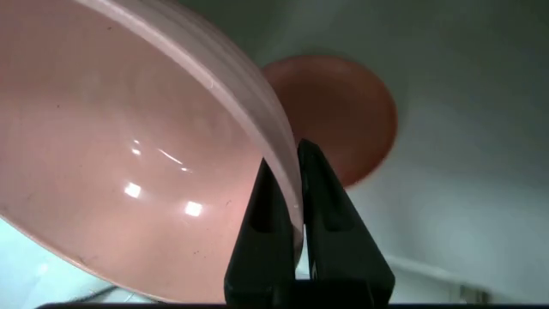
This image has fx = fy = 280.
Is the red dish seen at 344,116 farther from the camera than the pink bowl seen at 129,147?
Yes

The red dish seen at 344,116 and the pink bowl seen at 129,147: distance?
0.184 m

whats closer to the camera the surface at 367,184 or the surface at 153,204
The surface at 153,204

How much deeper does the surface at 407,55 sit in the image than the surface at 412,180?
0.053 m

The surface at 56,57 or the surface at 346,67: which one is farther away from the camera?
The surface at 346,67

What depth would a depth sensor at the camera report for the surface at 93,102?
0.142 m

Please give distance of the surface at 153,204 from the surface at 367,184.
0.171 m

Distance, the surface at 407,55 to the surface at 412,180?
0.139 m

